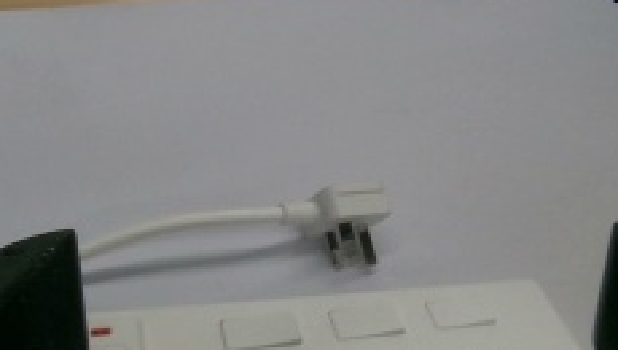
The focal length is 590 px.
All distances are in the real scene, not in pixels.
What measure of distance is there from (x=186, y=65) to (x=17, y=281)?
335 mm

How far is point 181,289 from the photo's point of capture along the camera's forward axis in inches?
10.04

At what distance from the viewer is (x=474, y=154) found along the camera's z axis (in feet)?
1.279

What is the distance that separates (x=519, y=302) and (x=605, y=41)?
431 millimetres

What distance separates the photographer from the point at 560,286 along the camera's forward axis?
1.021 feet

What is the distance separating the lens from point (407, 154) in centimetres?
37.3

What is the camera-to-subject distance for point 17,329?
2.89 inches

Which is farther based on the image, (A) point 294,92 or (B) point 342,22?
(B) point 342,22

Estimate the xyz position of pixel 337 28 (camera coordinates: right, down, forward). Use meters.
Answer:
(0.022, -0.119, 0.488)

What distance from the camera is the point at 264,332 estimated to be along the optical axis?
0.708 ft

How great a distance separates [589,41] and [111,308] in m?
0.524

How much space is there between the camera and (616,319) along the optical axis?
0.303ft

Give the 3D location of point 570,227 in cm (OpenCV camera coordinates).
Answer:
(15.5, 3.2, 35.2)

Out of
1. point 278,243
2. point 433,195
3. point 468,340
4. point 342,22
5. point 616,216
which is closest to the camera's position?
point 468,340

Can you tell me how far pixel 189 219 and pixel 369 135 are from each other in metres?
0.162

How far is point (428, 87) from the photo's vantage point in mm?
445

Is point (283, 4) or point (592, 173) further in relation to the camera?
point (283, 4)

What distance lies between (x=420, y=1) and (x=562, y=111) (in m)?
0.181

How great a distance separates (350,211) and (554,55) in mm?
360

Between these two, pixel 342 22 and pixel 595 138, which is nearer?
pixel 595 138

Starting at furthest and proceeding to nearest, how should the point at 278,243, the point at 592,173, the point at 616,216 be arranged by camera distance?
the point at 592,173 → the point at 616,216 → the point at 278,243

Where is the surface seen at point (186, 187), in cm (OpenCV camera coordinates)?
(-6.5, 0.7, 30.7)

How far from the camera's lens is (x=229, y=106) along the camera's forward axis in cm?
37.0
